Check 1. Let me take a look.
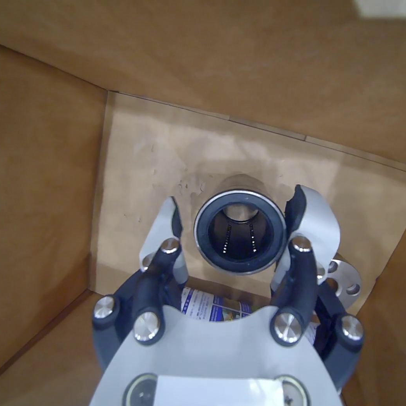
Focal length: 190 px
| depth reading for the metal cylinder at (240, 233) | 128 mm |
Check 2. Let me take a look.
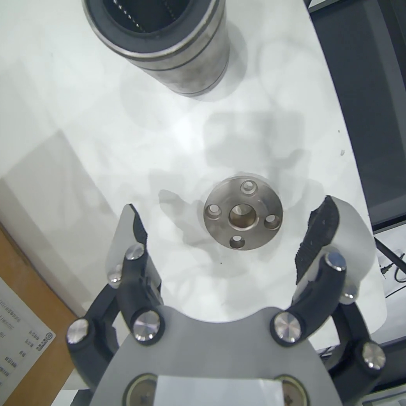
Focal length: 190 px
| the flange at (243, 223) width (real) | 57 mm |
